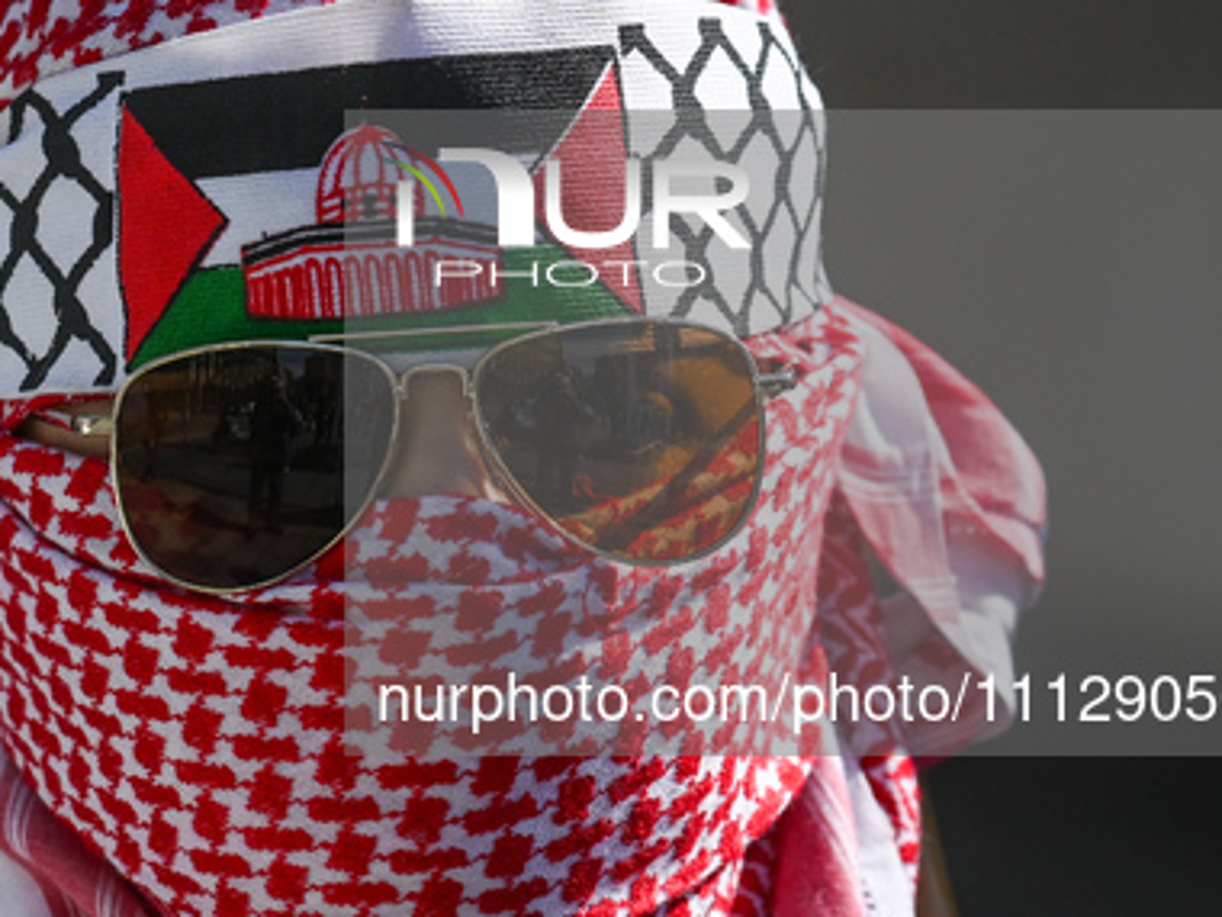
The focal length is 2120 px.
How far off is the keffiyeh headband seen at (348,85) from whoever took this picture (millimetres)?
442 mm
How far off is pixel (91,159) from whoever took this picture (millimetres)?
457 mm
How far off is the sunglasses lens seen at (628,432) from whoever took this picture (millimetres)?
443 mm
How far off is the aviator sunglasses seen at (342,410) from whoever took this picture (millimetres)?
433 mm
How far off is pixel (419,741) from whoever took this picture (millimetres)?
436 mm
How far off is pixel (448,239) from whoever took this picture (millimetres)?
442 mm
